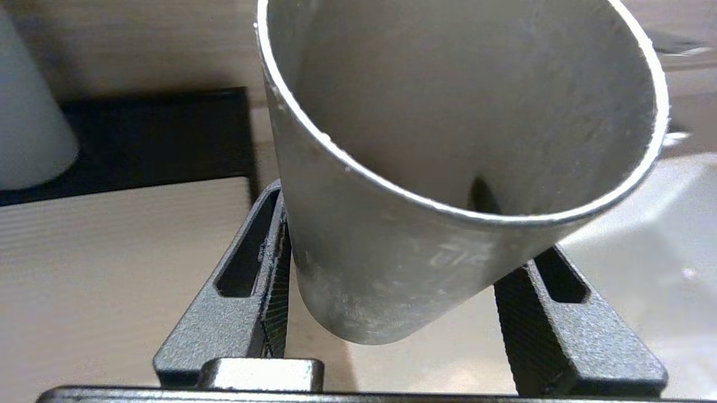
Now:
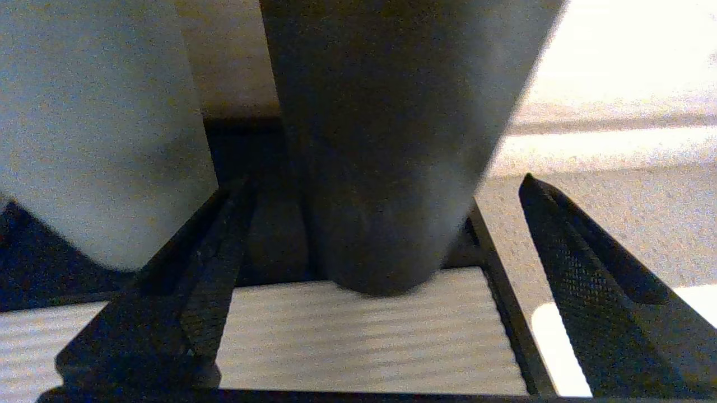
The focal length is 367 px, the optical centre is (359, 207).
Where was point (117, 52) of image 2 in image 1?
out of view
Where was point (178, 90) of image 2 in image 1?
[19, 86]
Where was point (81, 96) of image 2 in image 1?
out of view
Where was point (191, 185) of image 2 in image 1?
[42, 145]
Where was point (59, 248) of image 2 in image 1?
out of view
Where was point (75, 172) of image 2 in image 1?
out of view
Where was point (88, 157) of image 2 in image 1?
out of view
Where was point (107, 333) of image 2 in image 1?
on the gripper
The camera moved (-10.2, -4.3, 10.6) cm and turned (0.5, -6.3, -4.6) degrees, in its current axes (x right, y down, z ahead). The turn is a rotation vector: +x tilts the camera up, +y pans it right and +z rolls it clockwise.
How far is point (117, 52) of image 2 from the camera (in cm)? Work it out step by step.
Same point in image 1: out of view, so can't triangulate
Estimated depth ≈ 9.1 cm
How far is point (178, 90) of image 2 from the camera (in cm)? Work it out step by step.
Same point in image 1: (19, 86)
Lens distortion: small
Corrected for the turn = (19, 86) rotated by (-0.5, 6.3, 4.6) degrees = (97, 77)
Shift in x = 97 - 178 = -81 px
Pixels from centre = 97 - 359 = -262 px
Depth = (focal length · move right - pixels from centre · move ahead) / shift = (367 · (-10.2) - (-262) · 10.6) / (-81) = (-3743.4 - (-2777.2)) / (-81) = -966.2 / (-81) = 11.9 cm
